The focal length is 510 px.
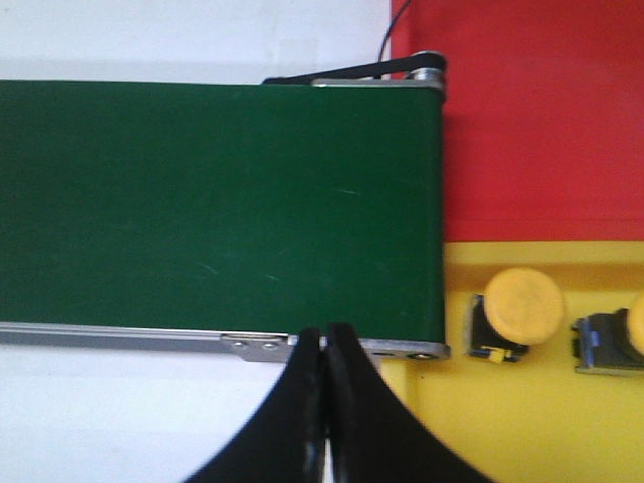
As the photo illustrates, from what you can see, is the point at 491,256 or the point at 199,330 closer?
the point at 199,330

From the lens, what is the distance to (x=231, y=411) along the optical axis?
12.15 inches

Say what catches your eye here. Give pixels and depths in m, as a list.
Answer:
- red tray (532, 117): 0.365 m
- yellow tray (532, 406): 0.296 m

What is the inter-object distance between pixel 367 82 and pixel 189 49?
7.15 inches

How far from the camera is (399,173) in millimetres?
278

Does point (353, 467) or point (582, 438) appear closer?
point (353, 467)

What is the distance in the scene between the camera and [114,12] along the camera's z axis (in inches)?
16.70

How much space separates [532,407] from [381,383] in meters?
0.246

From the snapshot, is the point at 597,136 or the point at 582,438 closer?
the point at 582,438

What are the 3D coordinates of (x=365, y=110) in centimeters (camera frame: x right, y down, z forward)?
(2.5, -7.5, 29.2)

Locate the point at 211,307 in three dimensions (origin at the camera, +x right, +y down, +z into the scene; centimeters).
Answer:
(-5.6, 3.3, 25.8)

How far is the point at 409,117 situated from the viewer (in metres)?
0.290

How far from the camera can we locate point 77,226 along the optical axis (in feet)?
0.907

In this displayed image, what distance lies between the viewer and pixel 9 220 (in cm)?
28.0

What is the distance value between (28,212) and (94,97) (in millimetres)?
78

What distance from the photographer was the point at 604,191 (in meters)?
0.341

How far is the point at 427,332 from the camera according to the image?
0.247 metres

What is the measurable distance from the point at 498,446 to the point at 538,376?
0.047 metres
